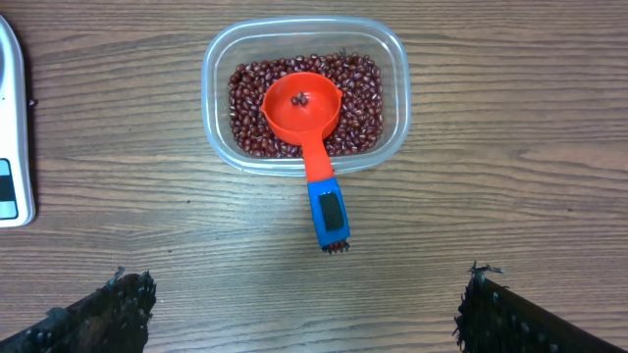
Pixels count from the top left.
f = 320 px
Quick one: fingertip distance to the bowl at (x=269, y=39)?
~217 millimetres.

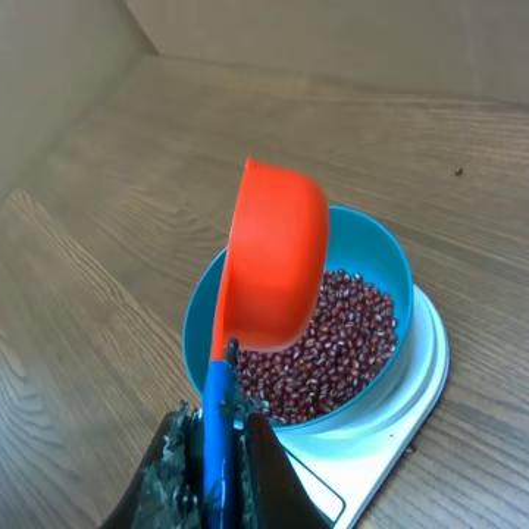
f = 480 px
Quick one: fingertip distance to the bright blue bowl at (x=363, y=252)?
~286 millimetres.

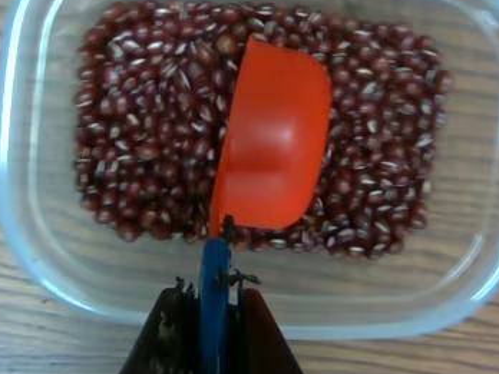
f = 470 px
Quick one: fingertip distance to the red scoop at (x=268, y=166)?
~56 millimetres.

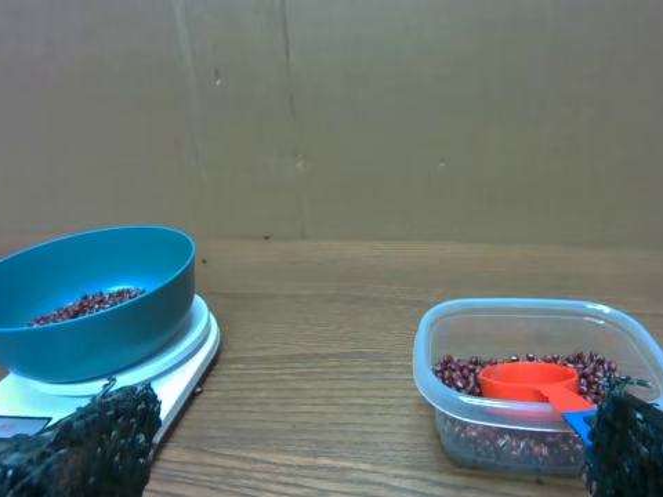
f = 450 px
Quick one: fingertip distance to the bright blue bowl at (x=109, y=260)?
~424 millimetres.

